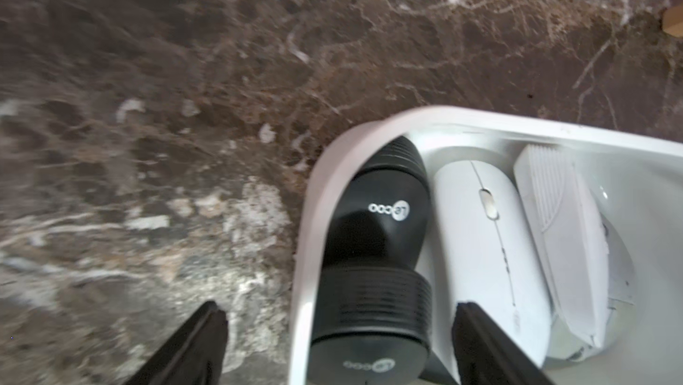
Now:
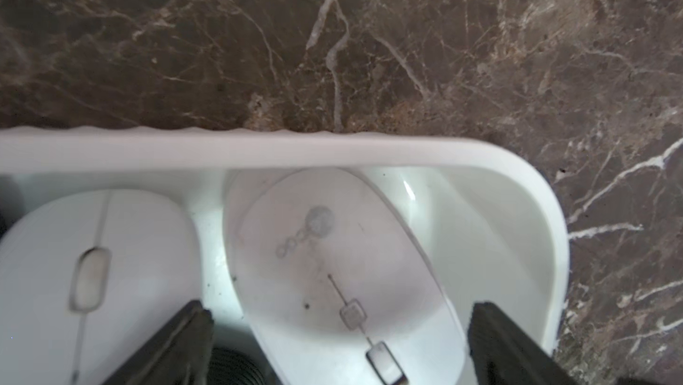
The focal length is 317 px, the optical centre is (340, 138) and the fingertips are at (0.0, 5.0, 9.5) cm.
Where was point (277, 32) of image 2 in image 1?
[563, 75]
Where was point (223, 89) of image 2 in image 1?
[531, 97]
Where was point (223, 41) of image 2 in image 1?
[539, 71]
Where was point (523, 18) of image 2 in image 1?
[675, 107]
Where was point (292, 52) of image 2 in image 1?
[566, 88]
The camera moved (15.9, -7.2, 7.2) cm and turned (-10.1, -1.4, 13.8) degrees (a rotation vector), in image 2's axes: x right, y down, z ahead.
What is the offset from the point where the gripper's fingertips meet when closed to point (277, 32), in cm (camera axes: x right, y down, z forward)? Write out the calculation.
In image 1: (563, 75)
Lens distortion: small
Corrected for the turn = (563, 75) rotated by (10.1, 1.4, -13.8) degrees = (560, -46)
Shift in x = 560 − 277 = 283 px
Pixels from centre = 560 − 340 = 220 px
Depth = (focal length × move right − pixels from centre × move ahead) / shift = (317 × 15.9 − 220 × 7.2) / 283 = (5040.3 − 1584) / 283 = 3456.3 / 283 = 12.2 cm
Right of the camera ≈ -2.4 cm
Down from the camera ≈ -3.8 cm
From the fingertips = (right, down, depth) − fingertips = (-2.4, -3.8, 12.2) − (0.0, 5.0, 9.5) = (-2.4, -8.8, 2.7) cm
Would the fingertips close on that exact spot? no
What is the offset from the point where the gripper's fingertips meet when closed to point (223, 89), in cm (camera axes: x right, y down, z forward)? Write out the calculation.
In image 1: (531, 97)
Lens distortion: small
Corrected for the turn = (531, 97) rotated by (10.1, 1.4, -13.8) degrees = (529, -12)
Shift in x = 529 − 223 = 306 px
Pixels from centre = 529 − 340 = 189 px
Depth = (focal length × move right − pixels from centre × move ahead) / shift = (317 × 15.9 − 189 × 7.2) / 306 = (5040.3 − 1360.8) / 306 = 3679.5 / 306 = 12.0 cm
Right of the camera ≈ -4.4 cm
Down from the camera ≈ -1.7 cm
From the fingertips = (right, down, depth) − fingertips = (-4.4, -1.7, 12.0) − (0.0, 5.0, 9.5) = (-4.4, -6.7, 2.5) cm
Would the fingertips close on that exact spot? no
